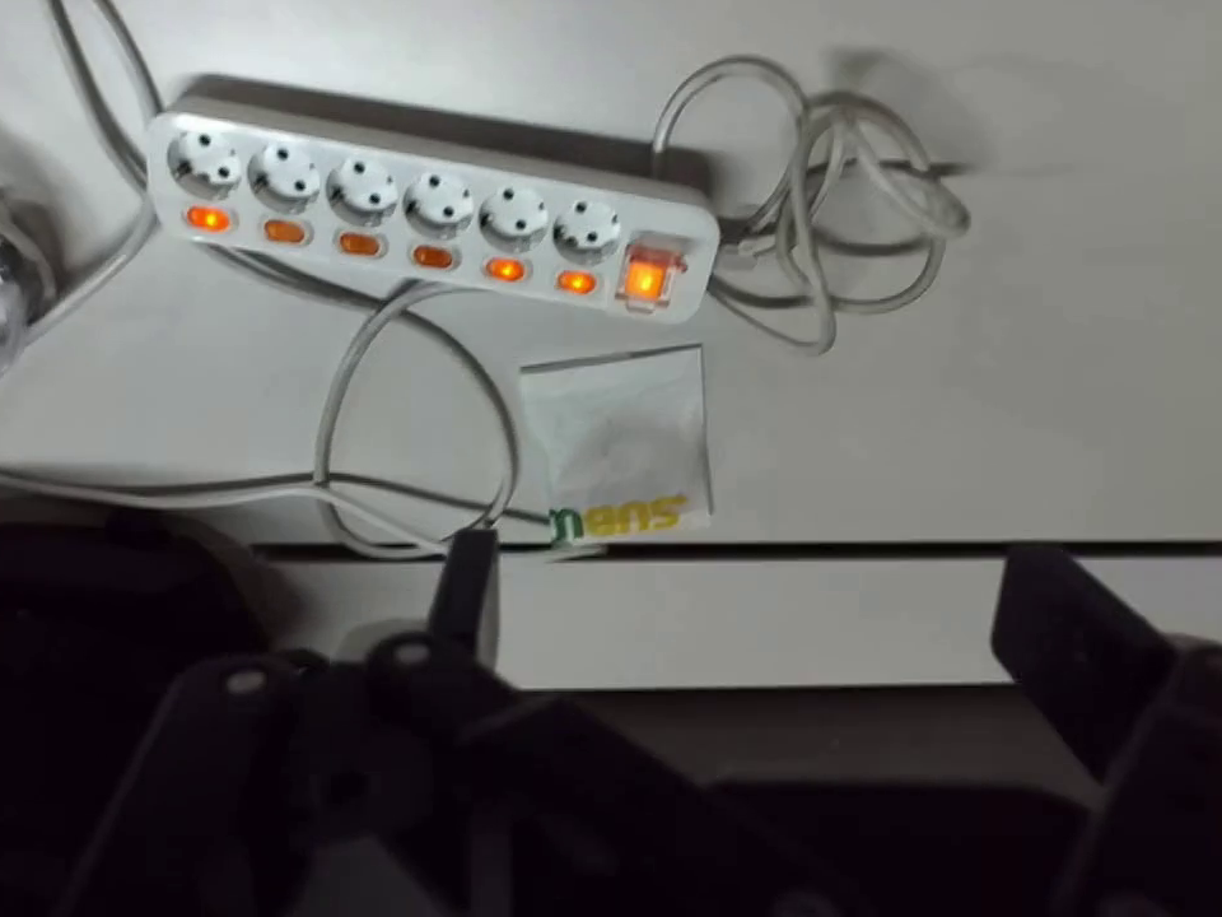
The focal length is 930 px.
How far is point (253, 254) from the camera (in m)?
0.569
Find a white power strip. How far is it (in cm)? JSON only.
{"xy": [400, 209], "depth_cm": 51.8}
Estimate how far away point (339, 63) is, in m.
0.513
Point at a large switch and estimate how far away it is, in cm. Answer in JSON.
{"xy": [646, 279], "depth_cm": 54.2}
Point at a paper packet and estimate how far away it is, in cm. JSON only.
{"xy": [618, 441], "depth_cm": 66.4}
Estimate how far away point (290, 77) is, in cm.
51.5
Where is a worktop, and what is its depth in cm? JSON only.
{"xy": [1095, 381], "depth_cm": 66.8}
